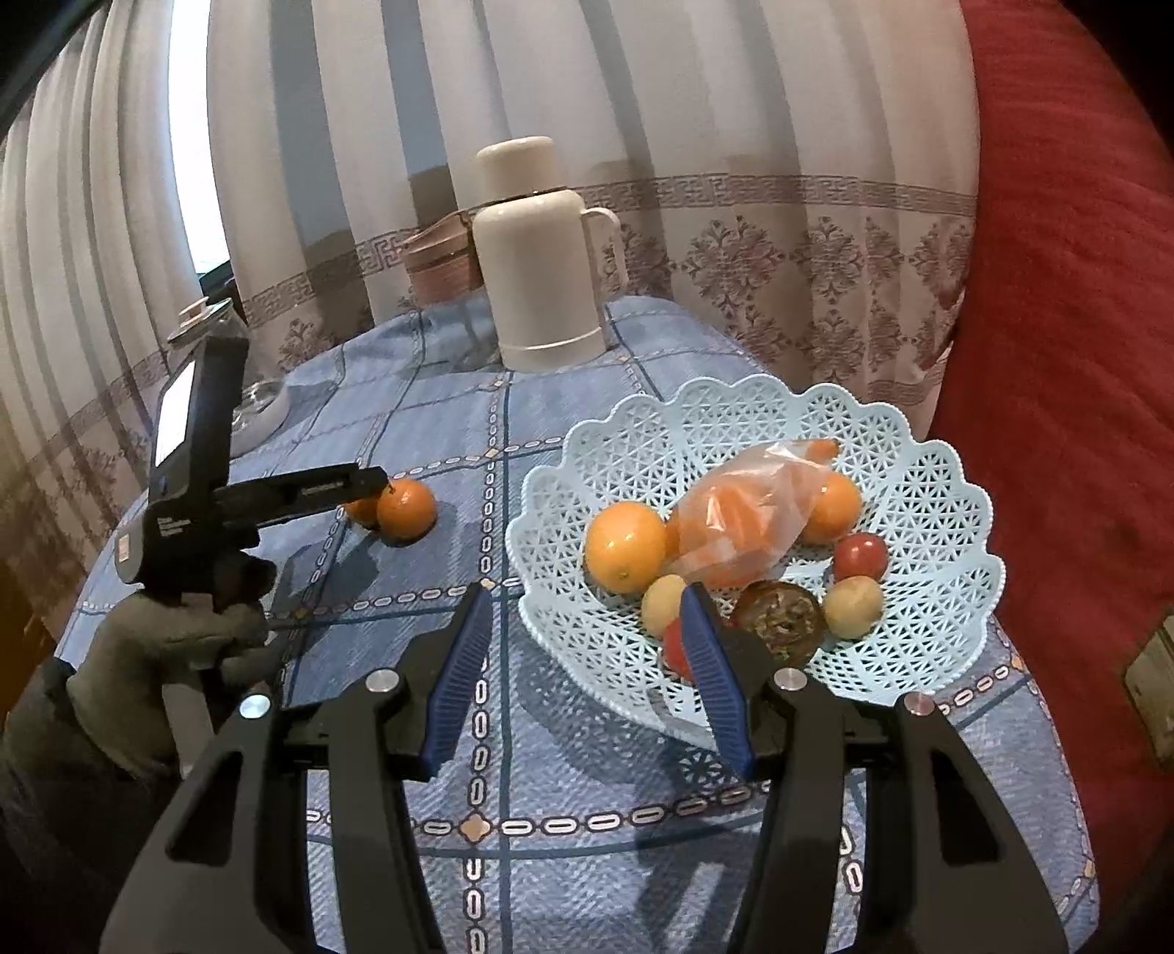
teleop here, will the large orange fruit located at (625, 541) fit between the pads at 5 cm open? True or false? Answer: true
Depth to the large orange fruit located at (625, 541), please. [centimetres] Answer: 19 cm
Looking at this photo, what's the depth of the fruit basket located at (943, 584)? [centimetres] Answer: 14 cm
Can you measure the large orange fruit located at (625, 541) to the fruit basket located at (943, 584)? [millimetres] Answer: 145 mm
